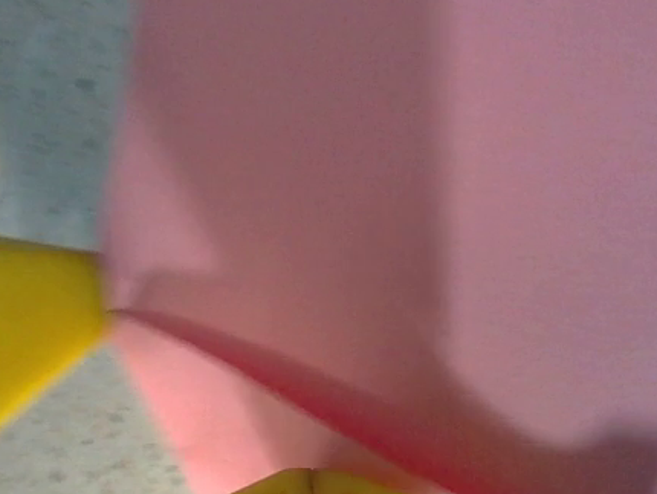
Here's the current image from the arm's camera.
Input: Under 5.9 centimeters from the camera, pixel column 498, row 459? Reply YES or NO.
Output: NO
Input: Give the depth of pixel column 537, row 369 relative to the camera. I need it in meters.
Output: approx. 0.090 meters
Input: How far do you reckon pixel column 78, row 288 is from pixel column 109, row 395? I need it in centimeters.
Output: approx. 8.3 centimeters
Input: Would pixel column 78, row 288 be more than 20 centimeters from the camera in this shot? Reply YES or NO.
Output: NO
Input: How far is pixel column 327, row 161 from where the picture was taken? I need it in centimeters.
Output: approx. 11.4 centimeters
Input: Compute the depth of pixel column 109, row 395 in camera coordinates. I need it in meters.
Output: approx. 0.167 meters
